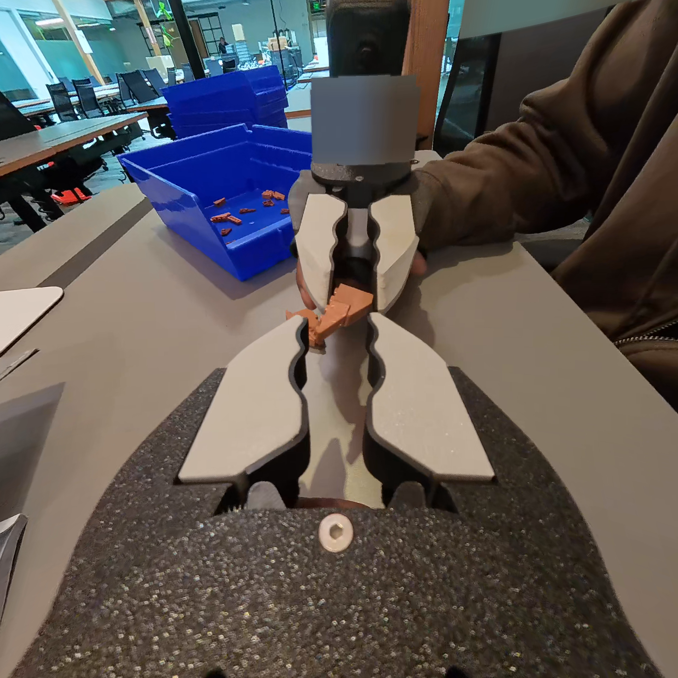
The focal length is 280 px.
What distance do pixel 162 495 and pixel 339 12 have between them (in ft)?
0.727

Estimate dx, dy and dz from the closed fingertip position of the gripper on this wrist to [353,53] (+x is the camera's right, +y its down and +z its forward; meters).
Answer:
(0.009, -0.153, 0.017)

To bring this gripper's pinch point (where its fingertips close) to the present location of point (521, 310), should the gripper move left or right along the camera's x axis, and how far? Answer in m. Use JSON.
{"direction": "right", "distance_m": 0.169}

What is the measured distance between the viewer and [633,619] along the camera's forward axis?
0.406 ft

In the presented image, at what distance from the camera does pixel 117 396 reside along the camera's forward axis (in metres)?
0.235

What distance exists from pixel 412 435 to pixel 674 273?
0.913 feet

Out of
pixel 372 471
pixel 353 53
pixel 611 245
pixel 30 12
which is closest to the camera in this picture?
pixel 372 471

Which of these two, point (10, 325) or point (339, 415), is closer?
point (339, 415)

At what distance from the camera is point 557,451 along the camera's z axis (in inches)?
6.86

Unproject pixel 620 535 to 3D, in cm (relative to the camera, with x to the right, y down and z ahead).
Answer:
(14.3, 9.9, 14.4)

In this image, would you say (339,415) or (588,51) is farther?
(588,51)

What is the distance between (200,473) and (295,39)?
6963 millimetres

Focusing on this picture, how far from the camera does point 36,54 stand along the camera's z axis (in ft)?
15.309

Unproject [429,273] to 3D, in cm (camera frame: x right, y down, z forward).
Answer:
(10.0, -7.2, 31.5)

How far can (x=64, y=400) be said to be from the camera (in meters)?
0.236

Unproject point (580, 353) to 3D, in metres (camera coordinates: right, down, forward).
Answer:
(0.190, 0.011, 0.224)

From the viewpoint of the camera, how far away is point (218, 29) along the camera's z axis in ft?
15.486

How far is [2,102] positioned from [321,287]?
3622mm

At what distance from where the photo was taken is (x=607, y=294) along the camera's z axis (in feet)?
0.868

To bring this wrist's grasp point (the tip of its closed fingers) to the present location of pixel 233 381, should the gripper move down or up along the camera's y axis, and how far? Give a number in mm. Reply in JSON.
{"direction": "down", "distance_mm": 23}

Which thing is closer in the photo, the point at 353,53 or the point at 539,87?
the point at 353,53

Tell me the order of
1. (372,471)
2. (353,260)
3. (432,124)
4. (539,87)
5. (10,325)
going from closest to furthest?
(372,471) → (353,260) → (10,325) → (539,87) → (432,124)

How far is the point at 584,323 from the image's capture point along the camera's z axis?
244 mm

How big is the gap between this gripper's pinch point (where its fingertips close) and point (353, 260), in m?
0.096

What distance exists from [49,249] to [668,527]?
73.7 cm

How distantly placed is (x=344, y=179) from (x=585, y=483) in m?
0.238

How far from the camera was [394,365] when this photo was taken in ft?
0.309
